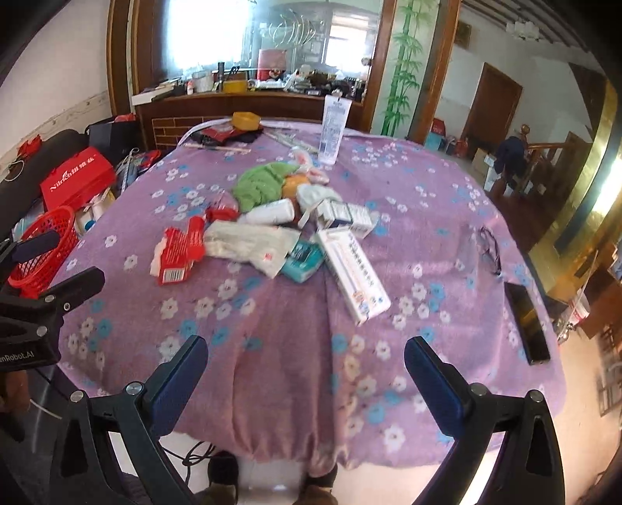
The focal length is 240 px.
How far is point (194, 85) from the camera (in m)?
0.783
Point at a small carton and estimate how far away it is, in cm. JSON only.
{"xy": [366, 297], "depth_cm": 25.6}
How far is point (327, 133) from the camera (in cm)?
46.4
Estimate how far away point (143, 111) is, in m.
0.867
